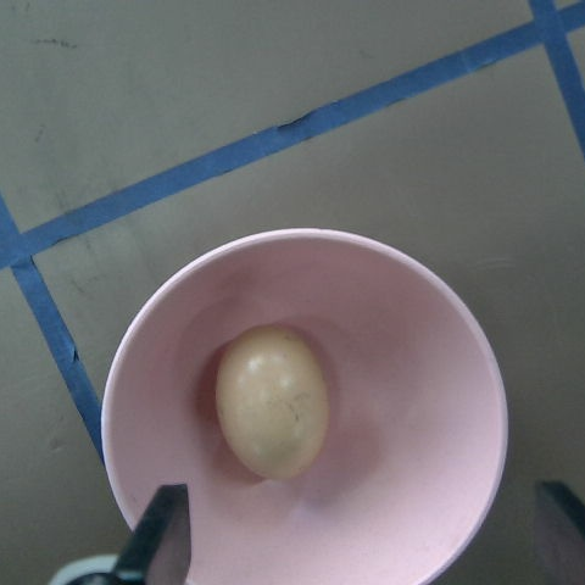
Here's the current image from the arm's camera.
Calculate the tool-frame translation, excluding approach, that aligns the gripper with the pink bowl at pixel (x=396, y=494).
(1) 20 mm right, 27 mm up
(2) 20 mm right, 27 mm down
(2)
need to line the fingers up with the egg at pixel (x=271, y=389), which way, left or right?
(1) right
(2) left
(2)
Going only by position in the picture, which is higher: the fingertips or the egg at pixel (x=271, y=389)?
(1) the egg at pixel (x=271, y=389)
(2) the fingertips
(1)
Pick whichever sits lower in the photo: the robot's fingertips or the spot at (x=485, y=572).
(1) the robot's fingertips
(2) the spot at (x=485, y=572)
(2)
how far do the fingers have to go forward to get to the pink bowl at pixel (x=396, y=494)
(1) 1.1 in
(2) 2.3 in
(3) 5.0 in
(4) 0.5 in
(2)
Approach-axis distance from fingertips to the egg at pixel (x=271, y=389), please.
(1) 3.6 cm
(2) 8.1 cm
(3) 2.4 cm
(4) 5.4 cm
(4)
